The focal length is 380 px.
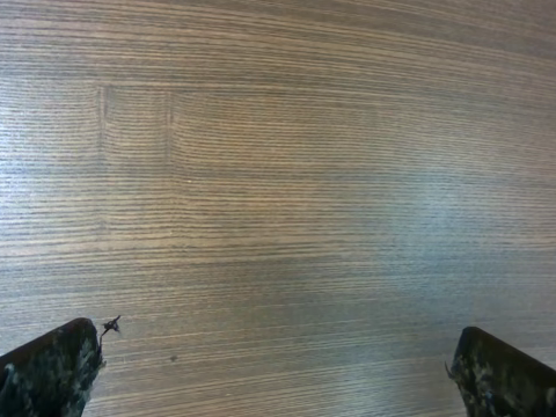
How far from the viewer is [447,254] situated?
0.920 feet

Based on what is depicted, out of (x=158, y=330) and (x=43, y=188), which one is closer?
(x=43, y=188)

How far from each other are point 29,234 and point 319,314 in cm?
18.2

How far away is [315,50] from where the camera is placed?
9.45 inches

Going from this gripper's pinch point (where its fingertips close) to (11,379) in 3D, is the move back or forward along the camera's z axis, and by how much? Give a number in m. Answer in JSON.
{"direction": "back", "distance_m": 0.029}

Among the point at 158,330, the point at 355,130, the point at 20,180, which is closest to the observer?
the point at 20,180

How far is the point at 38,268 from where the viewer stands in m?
0.210

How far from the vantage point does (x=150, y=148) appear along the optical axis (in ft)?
0.721

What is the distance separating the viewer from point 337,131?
0.816 feet

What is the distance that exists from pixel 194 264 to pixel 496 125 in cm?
24.3

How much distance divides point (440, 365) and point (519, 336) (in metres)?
0.078

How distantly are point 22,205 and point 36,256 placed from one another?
0.029m

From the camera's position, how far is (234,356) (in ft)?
0.801

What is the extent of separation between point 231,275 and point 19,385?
0.564 feet

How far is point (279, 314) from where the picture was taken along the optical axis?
250mm

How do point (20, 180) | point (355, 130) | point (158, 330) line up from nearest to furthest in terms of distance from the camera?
1. point (20, 180)
2. point (158, 330)
3. point (355, 130)

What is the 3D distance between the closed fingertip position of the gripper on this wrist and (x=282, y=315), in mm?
159

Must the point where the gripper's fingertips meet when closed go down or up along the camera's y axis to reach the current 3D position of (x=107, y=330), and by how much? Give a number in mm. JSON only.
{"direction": "down", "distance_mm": 38}

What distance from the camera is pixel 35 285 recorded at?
0.689ft

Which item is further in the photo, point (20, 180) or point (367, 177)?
point (367, 177)

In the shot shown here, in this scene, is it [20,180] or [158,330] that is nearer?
[20,180]

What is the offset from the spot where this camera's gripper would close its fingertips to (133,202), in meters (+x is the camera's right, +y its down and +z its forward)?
(-0.084, -0.038, 0.125)

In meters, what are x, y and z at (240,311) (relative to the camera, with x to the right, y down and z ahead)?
(-0.024, 0.066, 0.242)

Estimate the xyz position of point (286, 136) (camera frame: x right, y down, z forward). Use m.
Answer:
(0.006, -0.046, 0.240)

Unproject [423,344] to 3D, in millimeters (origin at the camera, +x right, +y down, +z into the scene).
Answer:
(110, 103, 282)

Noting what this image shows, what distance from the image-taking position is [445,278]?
282mm

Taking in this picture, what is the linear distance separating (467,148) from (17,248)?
0.984 ft
